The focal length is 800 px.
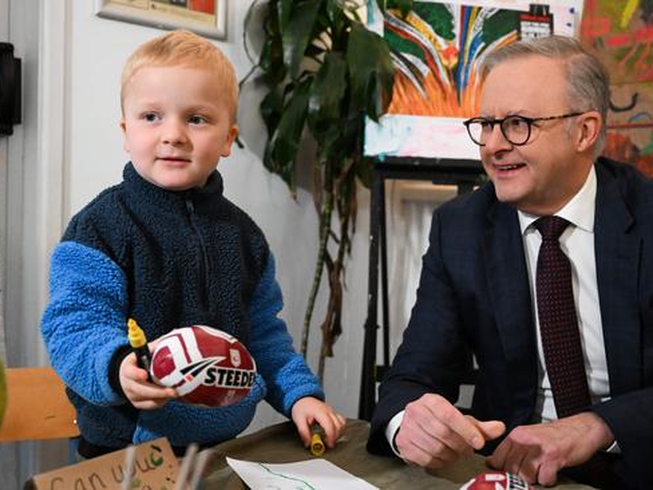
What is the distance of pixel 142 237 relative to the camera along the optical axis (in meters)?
1.14

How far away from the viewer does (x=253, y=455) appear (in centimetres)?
107

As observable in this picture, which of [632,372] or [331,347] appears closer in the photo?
[632,372]

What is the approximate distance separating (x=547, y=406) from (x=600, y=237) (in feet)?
1.11

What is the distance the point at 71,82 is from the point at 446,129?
1.12m

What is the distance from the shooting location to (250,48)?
8.82ft

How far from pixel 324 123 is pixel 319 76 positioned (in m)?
0.16

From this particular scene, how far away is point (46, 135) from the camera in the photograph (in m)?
2.18

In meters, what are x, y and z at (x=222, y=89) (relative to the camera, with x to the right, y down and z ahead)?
(-0.15, -0.23, 1.20)

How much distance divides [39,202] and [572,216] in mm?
1420

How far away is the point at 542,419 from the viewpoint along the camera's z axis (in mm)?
1538

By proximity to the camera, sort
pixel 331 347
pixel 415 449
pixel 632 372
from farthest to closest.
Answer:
pixel 331 347 → pixel 632 372 → pixel 415 449

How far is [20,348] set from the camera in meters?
2.22

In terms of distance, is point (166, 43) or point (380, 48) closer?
point (166, 43)

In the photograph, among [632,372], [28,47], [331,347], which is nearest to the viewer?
[632,372]

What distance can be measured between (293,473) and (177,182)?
0.45 m

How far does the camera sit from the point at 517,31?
8.57 ft

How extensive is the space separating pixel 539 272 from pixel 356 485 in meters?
0.69

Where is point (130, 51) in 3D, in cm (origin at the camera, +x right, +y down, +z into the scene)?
(-57, -56, 236)

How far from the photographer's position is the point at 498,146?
155 centimetres

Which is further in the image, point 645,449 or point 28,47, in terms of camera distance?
point 28,47

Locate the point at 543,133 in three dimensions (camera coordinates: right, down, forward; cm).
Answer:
(43, -22, 155)

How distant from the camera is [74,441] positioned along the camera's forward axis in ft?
4.69
